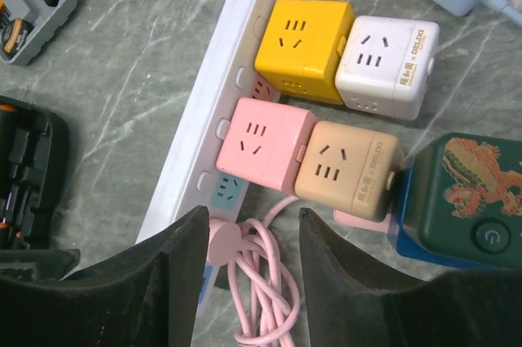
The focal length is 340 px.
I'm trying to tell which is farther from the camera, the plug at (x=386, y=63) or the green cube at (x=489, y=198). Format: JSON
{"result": "plug"}

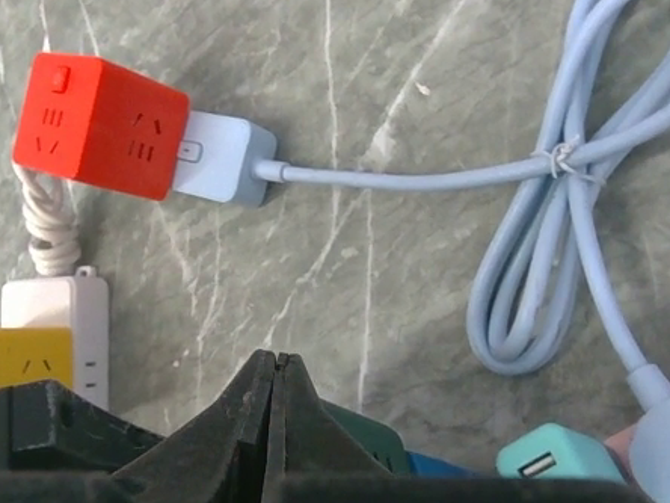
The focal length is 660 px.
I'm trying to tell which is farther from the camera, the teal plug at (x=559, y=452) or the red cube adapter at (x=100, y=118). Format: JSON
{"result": "red cube adapter"}

